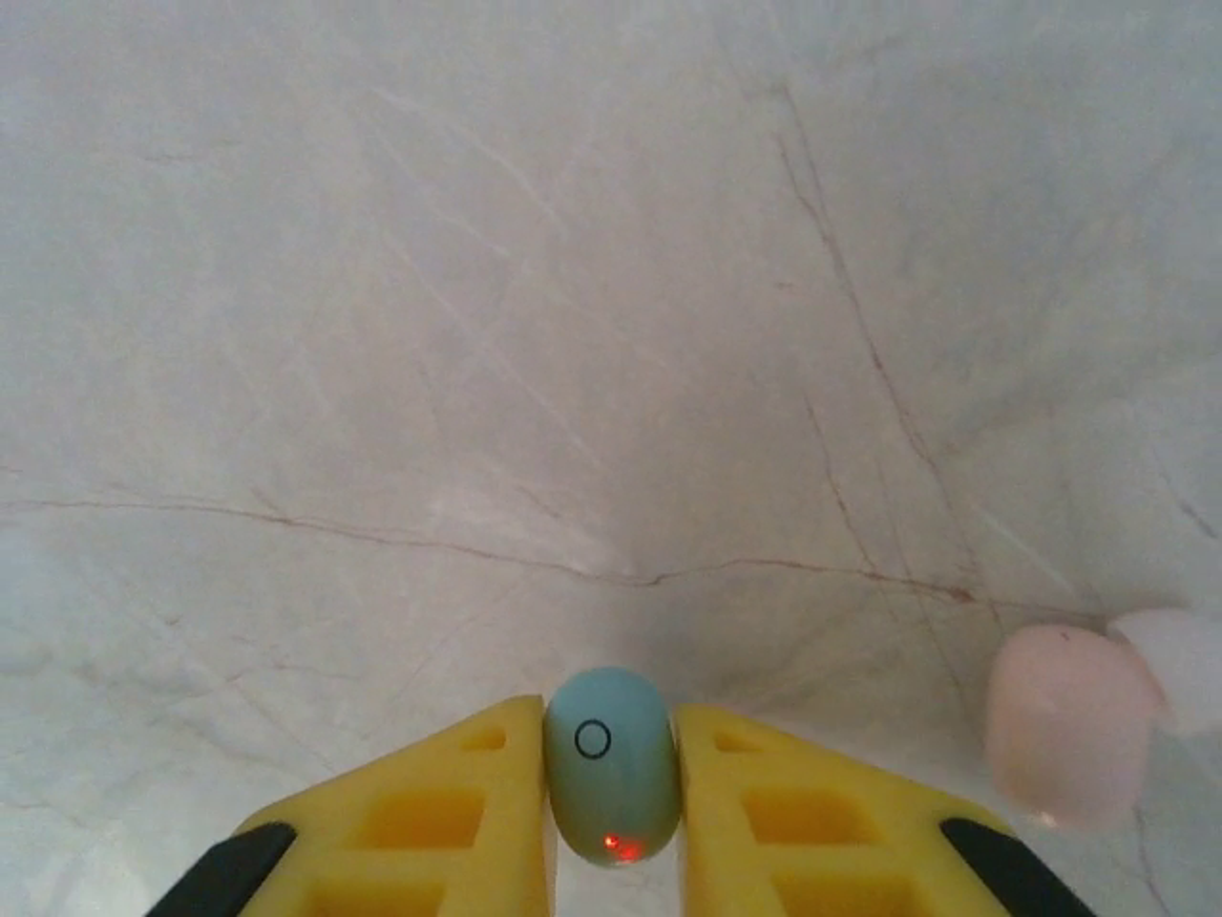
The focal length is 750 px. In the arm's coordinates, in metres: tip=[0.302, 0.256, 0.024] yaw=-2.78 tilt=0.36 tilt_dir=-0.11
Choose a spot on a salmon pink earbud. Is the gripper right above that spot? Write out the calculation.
Salmon pink earbud: pixel (1070, 723)
Going straight down, the gripper lands at: (614, 744)
Error right in the image ≈ 0.048 m
Error up in the image ≈ 0.012 m
Image right, in the arm's axes = (cos(yaw), sin(yaw)) = (cos(-2.78), sin(-2.78)) = (-0.935, -0.354)
Image up, in the arm's axes = (-sin(yaw), cos(yaw)) = (0.354, -0.935)
Move = error right · image right + error up · image up = 0.048 · (-0.935, -0.354) + 0.012 · (0.354, -0.935) = (-0.041, -0.028) m
Goal = tip + move = (0.302, 0.256) + (-0.041, -0.028) = (0.261, 0.228) m
Length of the move = √((-0.041)² + (-0.028)²) = 0.050 m
Lined up (within 0.02 m)? 0.050 ≥ 0.02, so no
